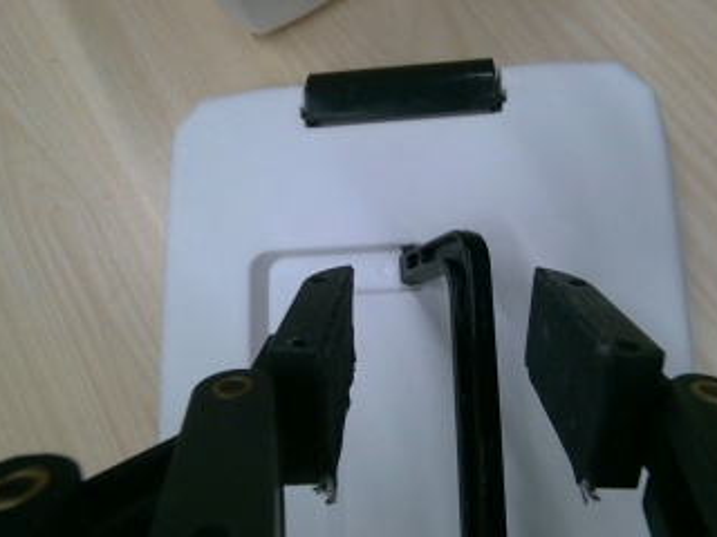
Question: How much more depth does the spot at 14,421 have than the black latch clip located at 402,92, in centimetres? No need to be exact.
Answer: About 4 cm

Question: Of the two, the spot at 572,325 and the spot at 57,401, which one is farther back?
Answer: The spot at 57,401

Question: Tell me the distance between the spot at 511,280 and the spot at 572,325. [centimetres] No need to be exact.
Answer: About 8 cm

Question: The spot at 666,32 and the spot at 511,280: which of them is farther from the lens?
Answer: The spot at 666,32

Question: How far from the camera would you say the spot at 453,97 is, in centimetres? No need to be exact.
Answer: About 17 cm

